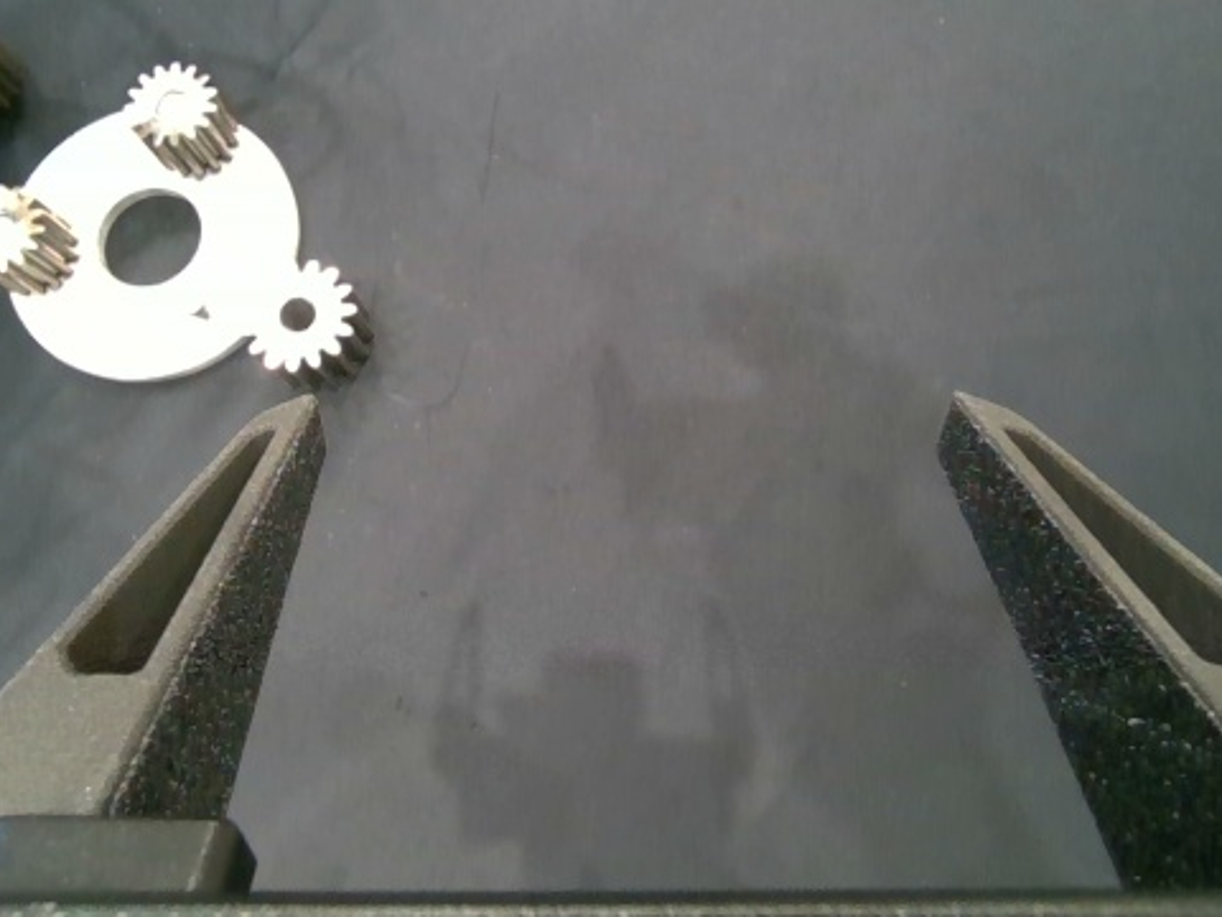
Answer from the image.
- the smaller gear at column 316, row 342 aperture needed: 4 cm
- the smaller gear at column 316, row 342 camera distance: 36 cm
